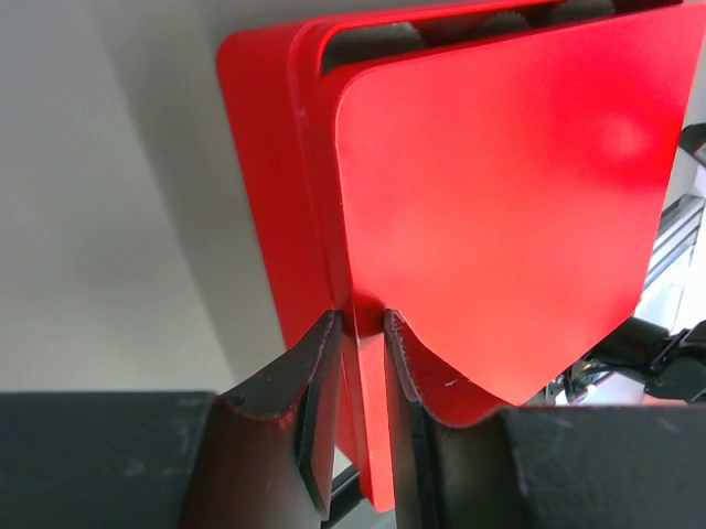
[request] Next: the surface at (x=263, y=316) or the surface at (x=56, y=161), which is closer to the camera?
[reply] Should be the surface at (x=56, y=161).
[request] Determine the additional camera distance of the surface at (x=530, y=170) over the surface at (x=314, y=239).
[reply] Looks like 2.7 centimeters.
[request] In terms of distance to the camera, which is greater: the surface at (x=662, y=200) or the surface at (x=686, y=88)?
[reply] The surface at (x=662, y=200) lies farther out.
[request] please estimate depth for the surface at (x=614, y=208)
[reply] Its depth is about 23.2 centimeters.
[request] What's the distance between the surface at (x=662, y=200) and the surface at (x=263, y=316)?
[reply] Approximately 25.3 centimeters.
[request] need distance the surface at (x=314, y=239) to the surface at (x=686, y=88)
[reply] My estimate is 22.8 centimeters.
